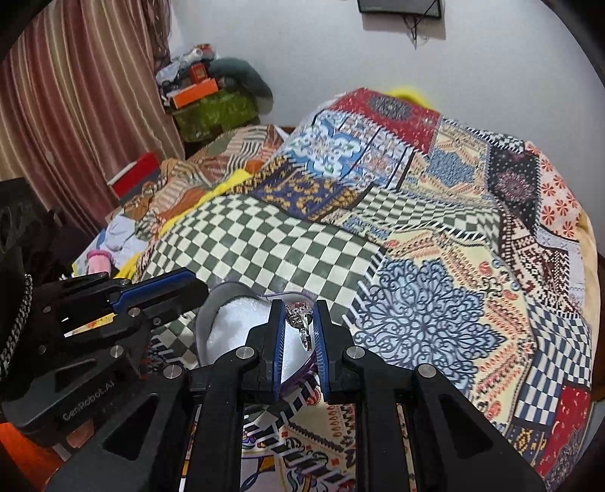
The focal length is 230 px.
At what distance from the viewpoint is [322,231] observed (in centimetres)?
22.8

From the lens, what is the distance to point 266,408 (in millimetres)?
144

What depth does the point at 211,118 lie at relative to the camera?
1205 mm

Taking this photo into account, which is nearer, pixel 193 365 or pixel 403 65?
pixel 193 365

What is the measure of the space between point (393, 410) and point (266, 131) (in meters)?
0.973

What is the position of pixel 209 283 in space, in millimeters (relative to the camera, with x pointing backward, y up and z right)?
(-216, -32, -83)

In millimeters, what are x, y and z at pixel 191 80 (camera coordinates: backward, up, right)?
(-1024, 1021, -619)

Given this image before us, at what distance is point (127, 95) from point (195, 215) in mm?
1665

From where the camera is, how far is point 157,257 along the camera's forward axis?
0.254 meters

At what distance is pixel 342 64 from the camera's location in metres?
0.958

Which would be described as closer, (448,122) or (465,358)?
(465,358)

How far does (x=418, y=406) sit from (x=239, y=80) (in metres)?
1.620

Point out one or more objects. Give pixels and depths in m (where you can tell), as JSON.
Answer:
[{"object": "red box", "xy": [138, 173], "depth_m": 0.903}, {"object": "blue lacy flower", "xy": [419, 313], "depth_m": 0.163}, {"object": "big bed", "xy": [434, 212]}]

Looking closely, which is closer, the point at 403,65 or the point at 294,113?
the point at 403,65

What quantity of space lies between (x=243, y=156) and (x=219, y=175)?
12.0 cm

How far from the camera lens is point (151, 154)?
93.3 cm

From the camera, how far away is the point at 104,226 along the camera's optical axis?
1235 mm

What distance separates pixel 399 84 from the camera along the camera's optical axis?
0.889 m
